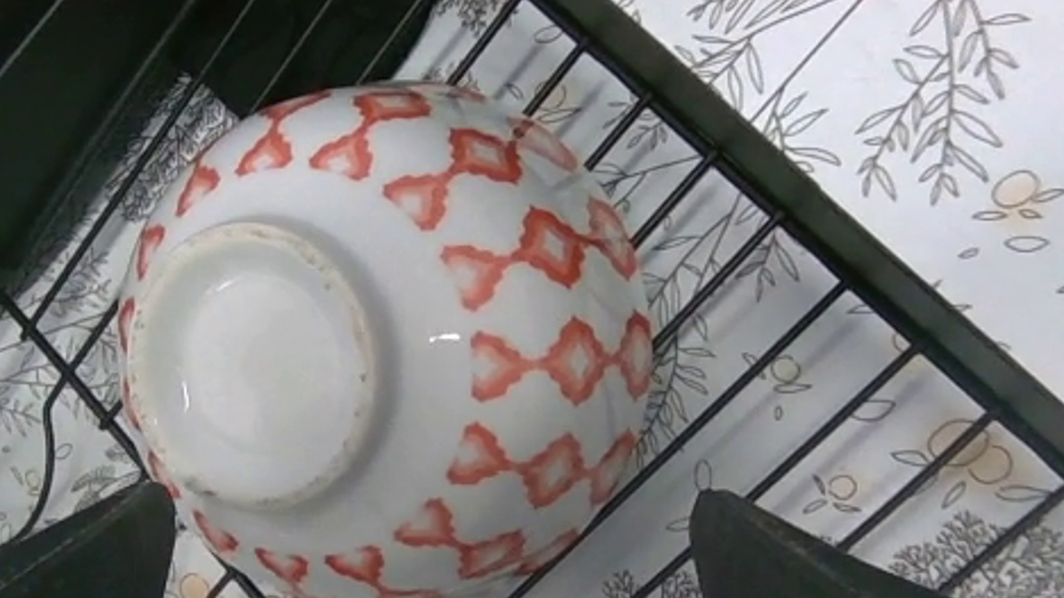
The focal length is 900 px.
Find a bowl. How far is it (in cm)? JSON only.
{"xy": [389, 351], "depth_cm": 14.0}
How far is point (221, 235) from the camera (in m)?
0.14
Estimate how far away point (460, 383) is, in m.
0.14
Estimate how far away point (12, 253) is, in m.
0.23
